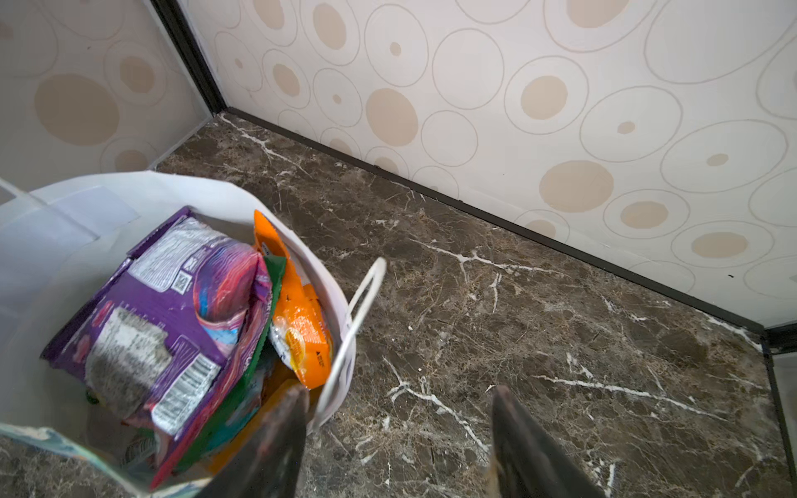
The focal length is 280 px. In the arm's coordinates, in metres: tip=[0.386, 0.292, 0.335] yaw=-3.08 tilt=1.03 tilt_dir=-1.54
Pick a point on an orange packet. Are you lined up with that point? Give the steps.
Orange packet: at (302, 340)
Where the gripper would land, going straight down: (384, 426)
Gap right in the image: about -0.063 m
Gap up in the image: about 0.047 m
Image right, in the arm's axes = (cos(yaw), sin(yaw)) = (cos(-3.08), sin(-3.08)) = (-0.998, -0.062)
Image up, in the arm's axes = (-sin(yaw), cos(yaw)) = (0.062, -0.998)
Move = gap right * image right + gap up * image up = -0.063 * (-0.998, -0.062) + 0.047 * (0.062, -0.998) = (0.066, -0.043) m
Target = tip + move = (0.386, 0.292) + (0.066, -0.043) = (0.452, 0.249) m
Length of the move = sqrt(0.066^2 + (-0.043)^2) = 0.079 m
Lined up (within 0.02 m)? 0.079 >= 0.02, so no
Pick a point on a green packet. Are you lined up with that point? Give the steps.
Green packet: at (246, 379)
Where the gripper would land, going straight down: (384, 426)
Gap right in the image: about -0.097 m
Gap up in the image: about 0.022 m
Image right, in the arm's axes = (cos(yaw), sin(yaw)) = (cos(-3.08), sin(-3.08)) = (-0.998, -0.062)
Image up, in the arm's axes = (-sin(yaw), cos(yaw)) = (0.062, -0.998)
Move = gap right * image right + gap up * image up = -0.097 * (-0.998, -0.062) + 0.022 * (0.062, -0.998) = (0.098, -0.016) m
Target = tip + move = (0.386, 0.292) + (0.098, -0.016) = (0.484, 0.276) m
Length of the move = sqrt(0.098^2 + (-0.016)^2) = 0.099 m
Lined up (within 0.02 m)? 0.099 >= 0.02, so no
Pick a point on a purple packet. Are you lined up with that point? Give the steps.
Purple packet: at (172, 328)
Where the gripper would land, going straight down: (384, 426)
Gap right in the image: about -0.134 m
Gap up in the image: about 0.045 m
Image right, in the arm's axes = (cos(yaw), sin(yaw)) = (cos(-3.08), sin(-3.08)) = (-0.998, -0.062)
Image up, in the arm's axes = (-sin(yaw), cos(yaw)) = (0.062, -0.998)
Move = gap right * image right + gap up * image up = -0.134 * (-0.998, -0.062) + 0.045 * (0.062, -0.998) = (0.137, -0.037) m
Target = tip + move = (0.386, 0.292) + (0.137, -0.037) = (0.523, 0.255) m
Length of the move = sqrt(0.137^2 + (-0.037)^2) = 0.142 m
Lined up (within 0.02 m)? 0.142 >= 0.02, so no
